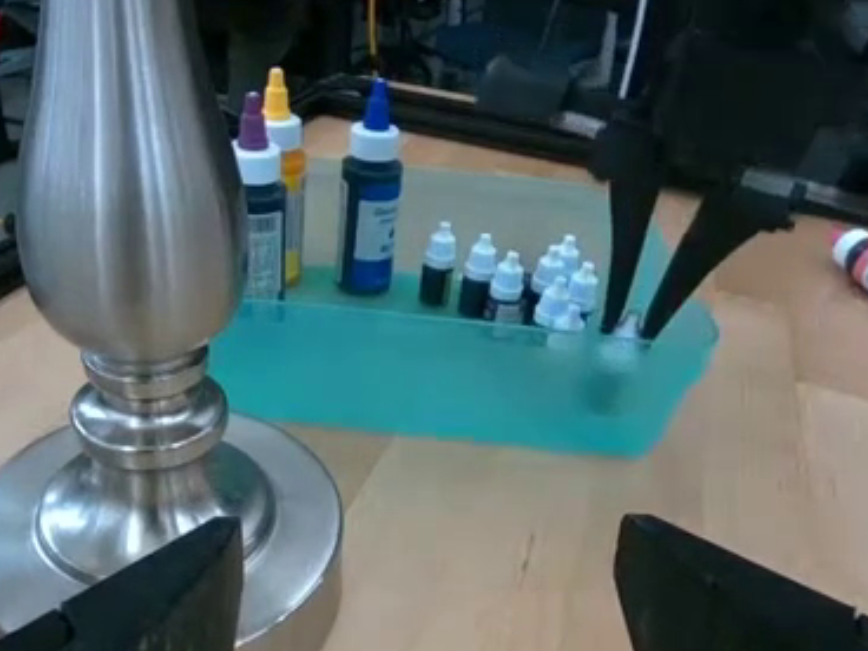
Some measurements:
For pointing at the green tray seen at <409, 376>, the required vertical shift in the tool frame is down.
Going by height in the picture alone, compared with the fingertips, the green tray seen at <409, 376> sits higher.
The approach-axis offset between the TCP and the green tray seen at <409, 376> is 23cm.
